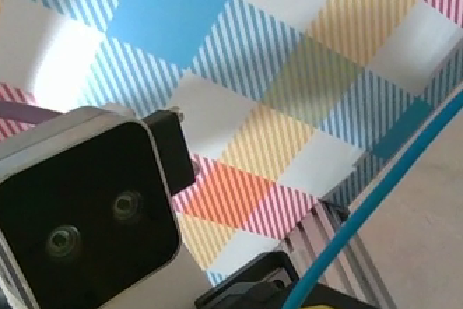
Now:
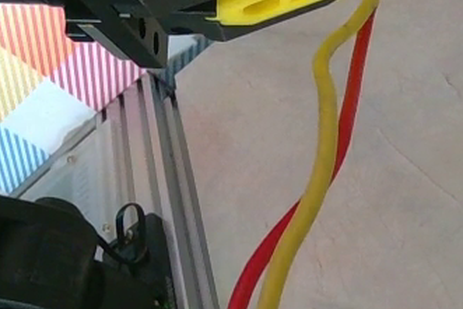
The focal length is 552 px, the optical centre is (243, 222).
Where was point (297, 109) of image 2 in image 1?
out of view
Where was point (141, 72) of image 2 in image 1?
[314, 201]
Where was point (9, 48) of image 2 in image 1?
[209, 217]
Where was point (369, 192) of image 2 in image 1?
out of view
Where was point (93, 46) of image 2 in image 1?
[273, 197]
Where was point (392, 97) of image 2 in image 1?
out of view
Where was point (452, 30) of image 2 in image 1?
out of view
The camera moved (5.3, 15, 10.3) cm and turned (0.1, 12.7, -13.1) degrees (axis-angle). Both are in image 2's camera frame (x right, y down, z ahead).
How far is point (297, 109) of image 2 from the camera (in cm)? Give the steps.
Same point in image 1: out of view, so can't triangulate
Depth ≈ 44.0 cm
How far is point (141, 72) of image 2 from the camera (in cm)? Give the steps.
Same point in image 1: (314, 201)
Lens distortion: small
With the camera's turn undone = (314, 201) rotated by (-0.1, -12.7, 13.1) degrees = (195, 205)
Shift in y = 205 - 72 = 133 px
Pixels from centre = 205 - 222 = -17 px
Depth = (focal length * move down - pixels from centre * move ahead) / shift = (552 * 15 - (-17) * 10.3) / 133 = (8280 - (-175.1)) / 133 = 8455.1 / 133 = 63.6 cm
